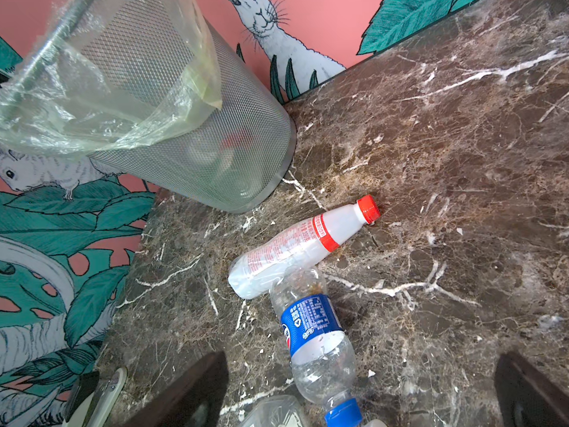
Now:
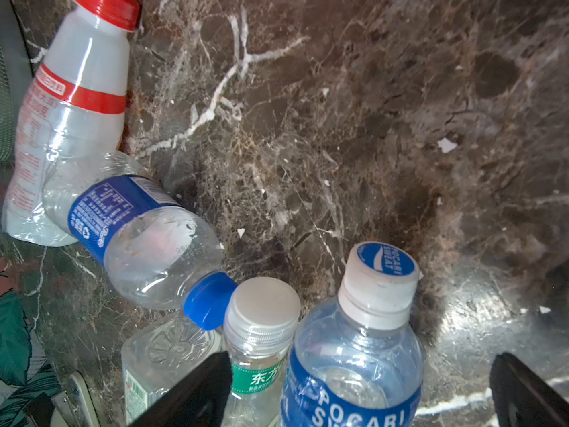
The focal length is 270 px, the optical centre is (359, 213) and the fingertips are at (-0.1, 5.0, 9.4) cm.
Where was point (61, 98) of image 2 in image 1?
[318, 237]
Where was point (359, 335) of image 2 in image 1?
out of view
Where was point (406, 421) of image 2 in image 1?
out of view
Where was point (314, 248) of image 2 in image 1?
[425, 425]
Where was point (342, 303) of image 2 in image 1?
out of view
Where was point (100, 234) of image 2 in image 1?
[307, 330]
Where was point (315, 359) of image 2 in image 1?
out of view
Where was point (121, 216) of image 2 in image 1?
[322, 326]
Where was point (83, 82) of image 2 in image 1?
[331, 232]
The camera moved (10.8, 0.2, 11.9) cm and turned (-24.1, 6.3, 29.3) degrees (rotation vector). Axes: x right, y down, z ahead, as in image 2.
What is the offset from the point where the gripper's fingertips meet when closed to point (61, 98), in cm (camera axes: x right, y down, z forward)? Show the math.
Match in image 1: (318, 237)
Lens distortion: small
Without the rotation = (318, 237) rotated by (24.1, -6.3, -29.3) degrees = (274, 151)
Shift in x = 274 - 61 = 213 px
Pixels from centre = 274 - 359 = -85 px
Depth = (focal length · move right - pixels from centre · move ahead) / shift = (270 · 10.8 - (-85) · 11.9) / 213 = (2916 - (-1011.5)) / 213 = 3927.5 / 213 = 18.4 cm
Right of the camera ≈ -20.3 cm
Down from the camera ≈ -7.4 cm
Offset = (right, down, depth) - fingertips = (-20.3, -7.4, 18.4) - (-0.1, 5.0, 9.4) = (-20.2, -12.4, 9.0) cm
If I closed now, would that point be between the fingertips? no
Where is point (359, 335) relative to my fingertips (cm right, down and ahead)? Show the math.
Match in image 1: out of view, so can't triangulate
Depth ≈ 10.8 cm
Right of the camera ≈ 0.0 cm
Down from the camera ≈ 4.6 cm
Offset = (right, down, depth) - fingertips = (0.0, 4.6, 10.8) - (-0.1, 5.0, 9.4) = (0.1, -0.4, 1.4) cm
If I closed now, would that point be between the fingertips? maybe
